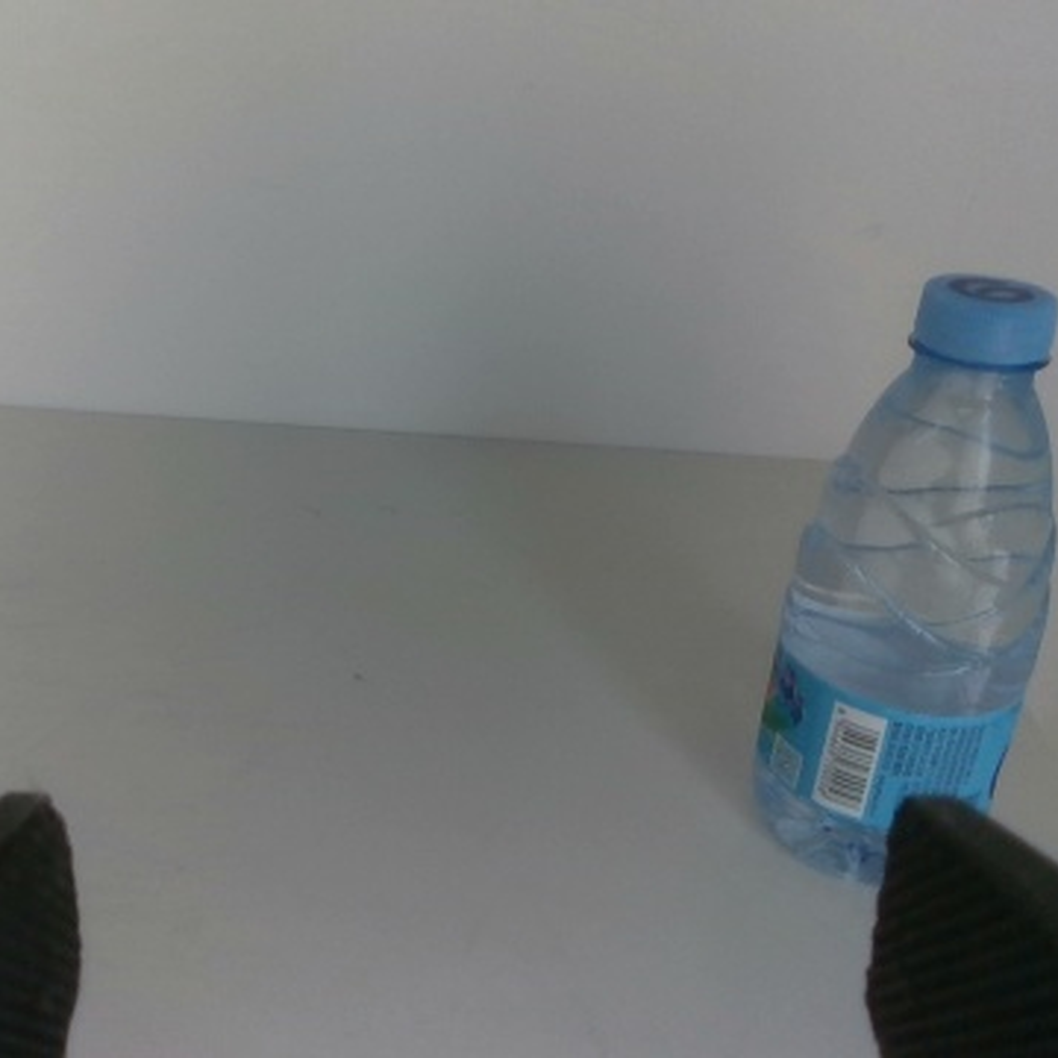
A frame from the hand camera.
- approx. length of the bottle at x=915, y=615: 164 millimetres
